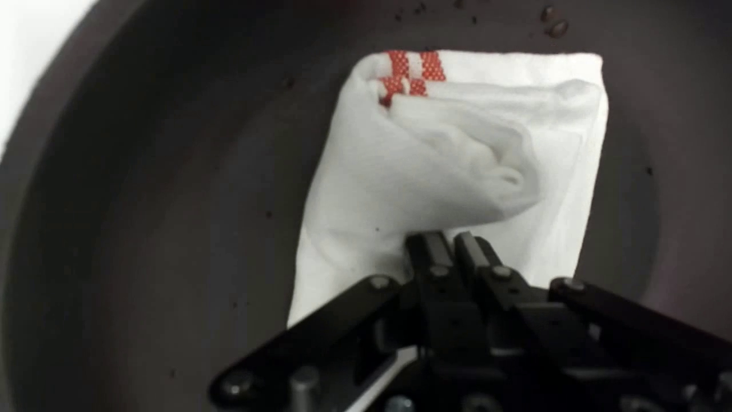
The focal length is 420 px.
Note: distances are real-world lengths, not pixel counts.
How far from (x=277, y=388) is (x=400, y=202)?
8.8 cm

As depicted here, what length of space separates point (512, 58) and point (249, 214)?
0.122m

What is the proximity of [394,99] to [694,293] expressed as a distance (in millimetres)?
176

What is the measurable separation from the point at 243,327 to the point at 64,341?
0.215 ft

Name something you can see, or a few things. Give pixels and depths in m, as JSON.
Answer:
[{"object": "white towel", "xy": [394, 178], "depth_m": 0.152}, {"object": "pan", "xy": [171, 228], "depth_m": 0.166}]

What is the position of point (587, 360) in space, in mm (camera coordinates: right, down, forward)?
(45, 32, 86)

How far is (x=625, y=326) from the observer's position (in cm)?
10.7

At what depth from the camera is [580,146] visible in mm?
164

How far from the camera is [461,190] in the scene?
152 mm

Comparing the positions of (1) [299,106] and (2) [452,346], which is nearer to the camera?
(2) [452,346]

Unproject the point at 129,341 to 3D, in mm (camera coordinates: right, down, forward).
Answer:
(-96, 55, 170)

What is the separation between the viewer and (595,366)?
0.084m

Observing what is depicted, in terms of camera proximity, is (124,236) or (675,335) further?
(124,236)

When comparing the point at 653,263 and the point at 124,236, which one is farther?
the point at 653,263

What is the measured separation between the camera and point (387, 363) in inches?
4.80

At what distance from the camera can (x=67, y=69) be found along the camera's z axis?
111mm

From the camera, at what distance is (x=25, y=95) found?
149 mm

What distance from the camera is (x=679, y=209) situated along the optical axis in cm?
19.9
